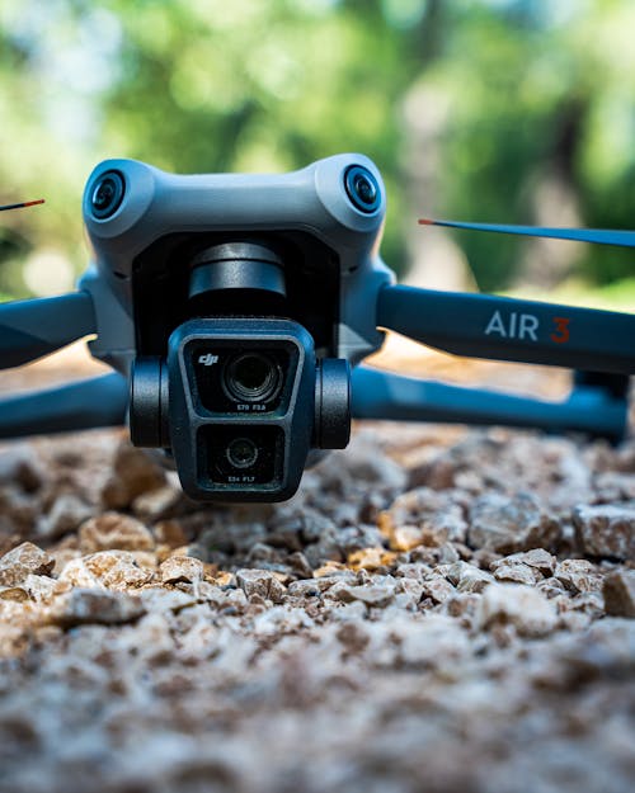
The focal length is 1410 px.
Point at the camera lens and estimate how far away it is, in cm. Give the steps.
Location: (252, 377)
Opposite edges: (224, 380), (280, 377)
Size in pixels = √((280 - 224)² + (380 - 377)²) = 56 px
True size ≈ 1.4 cm
Distance from the camera = focal length × true size / size in pixels = 1410 × 1.4 / 56 = 35.2 cm
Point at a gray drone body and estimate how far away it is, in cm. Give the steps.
Location: (238, 217)
Opposite edges: (90, 240), (377, 242)
Size in pixels = √((377 - 90)² + (242 - 240)²) = 287 px
True size ≈ 7.8 cm
Distance from the camera = focal length × true size / size in pixels = 1410 × 7.8 / 287 = 38.3 cm
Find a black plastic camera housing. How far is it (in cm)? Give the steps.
Location: (240, 406)
Opposite edges: (131, 406), (349, 406)
Size in pixels = 349 - 131 = 218 px
True size ≈ 5.6 cm
Distance from the camera = focal length × true size / size in pixels = 1410 × 5.6 / 218 = 36.2 cm
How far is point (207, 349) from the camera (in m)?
0.361
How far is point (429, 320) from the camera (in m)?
0.423
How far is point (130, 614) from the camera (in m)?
0.331
